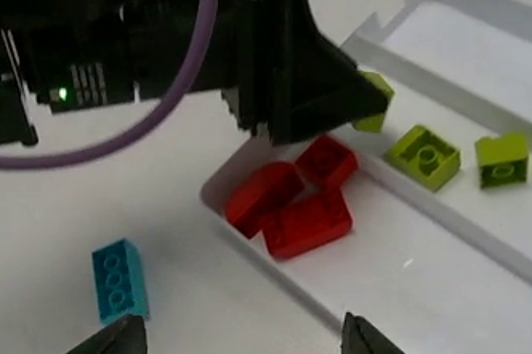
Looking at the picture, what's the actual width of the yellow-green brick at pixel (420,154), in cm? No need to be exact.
Maybe 5 centimeters.
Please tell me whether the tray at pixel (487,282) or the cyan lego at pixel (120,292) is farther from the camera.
The cyan lego sits farther back.
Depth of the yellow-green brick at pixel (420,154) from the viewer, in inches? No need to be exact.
About 17 inches.
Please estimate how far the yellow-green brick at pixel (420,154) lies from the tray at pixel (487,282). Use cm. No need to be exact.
Best guess: 10 centimeters.
